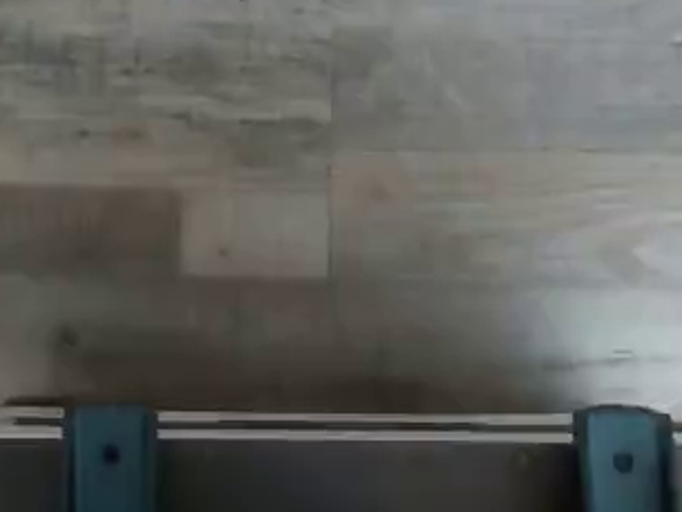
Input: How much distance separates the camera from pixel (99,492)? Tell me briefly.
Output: 61.5 cm, roughly.
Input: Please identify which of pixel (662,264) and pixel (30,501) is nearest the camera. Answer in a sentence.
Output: Pixel (30,501) is in front.
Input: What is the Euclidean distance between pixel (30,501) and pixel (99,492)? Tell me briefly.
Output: 4.8 cm
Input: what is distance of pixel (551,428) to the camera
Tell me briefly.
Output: 70.2 cm.
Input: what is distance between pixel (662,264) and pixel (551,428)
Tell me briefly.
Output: Close to 32.1 cm.
